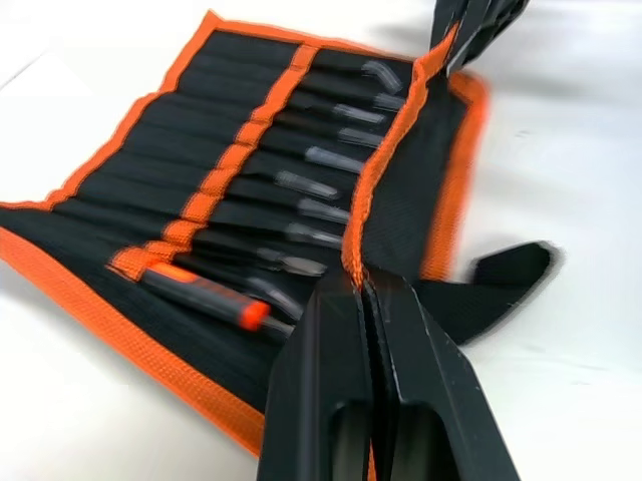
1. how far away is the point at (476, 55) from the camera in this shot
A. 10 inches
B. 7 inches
B.
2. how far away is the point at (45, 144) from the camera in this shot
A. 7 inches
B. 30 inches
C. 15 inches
A.
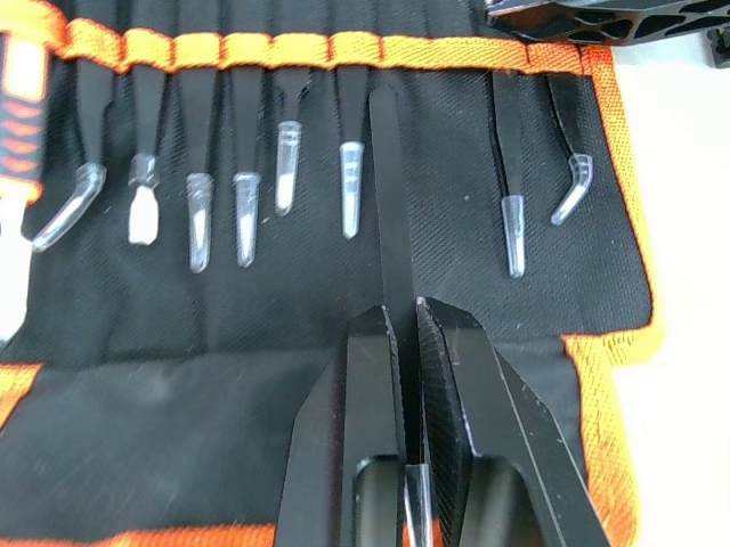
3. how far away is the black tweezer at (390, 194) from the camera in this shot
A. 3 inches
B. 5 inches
B.
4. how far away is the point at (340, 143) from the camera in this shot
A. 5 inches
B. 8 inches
A.
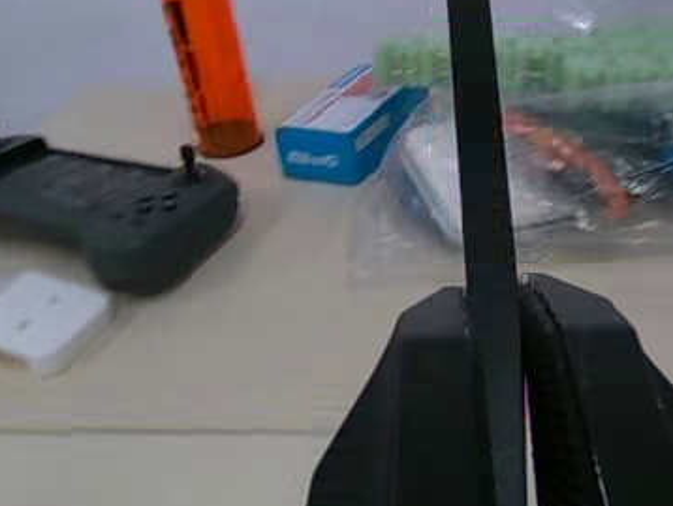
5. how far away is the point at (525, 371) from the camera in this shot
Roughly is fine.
3 inches
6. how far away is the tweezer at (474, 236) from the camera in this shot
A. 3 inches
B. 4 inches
B.
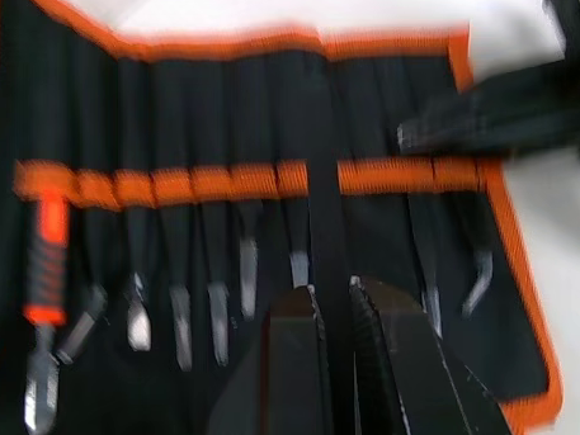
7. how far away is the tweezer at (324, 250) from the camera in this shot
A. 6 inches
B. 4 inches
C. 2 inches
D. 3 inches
B.
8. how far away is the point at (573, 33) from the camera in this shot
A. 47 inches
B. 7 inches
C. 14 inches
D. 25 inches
B.
